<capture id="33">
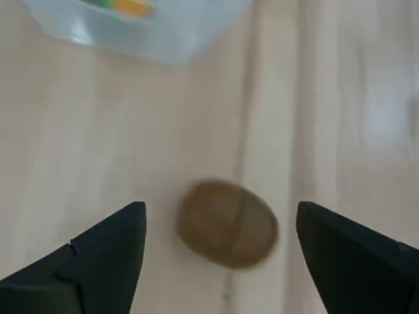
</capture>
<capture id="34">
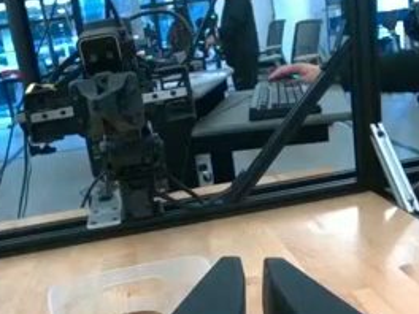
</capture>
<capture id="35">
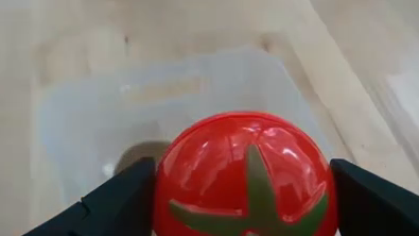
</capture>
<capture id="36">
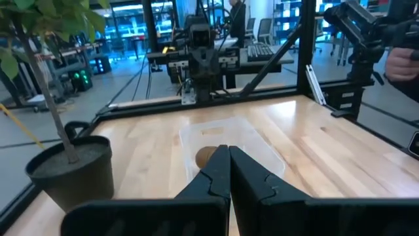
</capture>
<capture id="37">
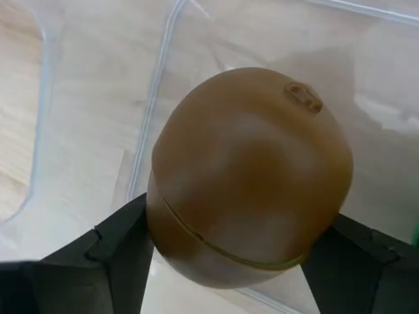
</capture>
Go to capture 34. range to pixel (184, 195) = 87.8cm
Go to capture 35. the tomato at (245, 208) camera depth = 8.4cm
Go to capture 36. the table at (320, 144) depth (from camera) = 47.1cm
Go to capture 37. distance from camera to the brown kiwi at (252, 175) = 6.5cm
